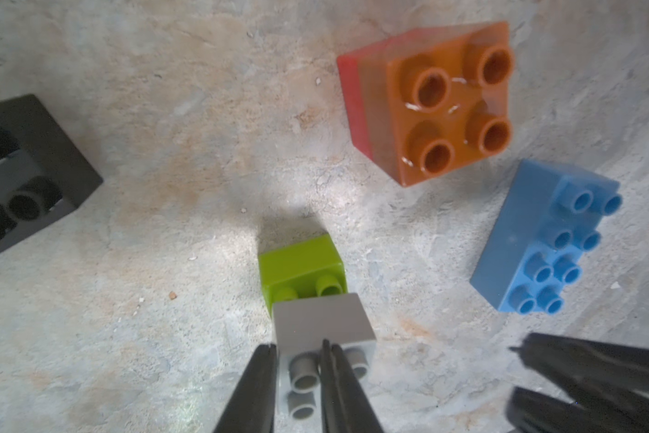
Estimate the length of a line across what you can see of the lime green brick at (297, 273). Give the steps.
True size ≈ 3.0 cm
Endpoints: (261, 284), (342, 261)
Size in pixels = √((342 − 261)² + (284 − 261)²) = 84 px
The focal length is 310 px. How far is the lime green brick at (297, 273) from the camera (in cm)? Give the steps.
Depth = focal length × true size ÷ size in pixels = 310 × 3.0 ÷ 84 = 11.1 cm
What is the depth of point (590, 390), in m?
0.09
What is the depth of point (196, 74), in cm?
9.4
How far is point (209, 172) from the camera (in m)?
0.11
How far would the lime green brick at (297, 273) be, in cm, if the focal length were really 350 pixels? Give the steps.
Depth = focal length × true size ÷ size in pixels = 350 × 3.0 ÷ 84 = 12.5 cm
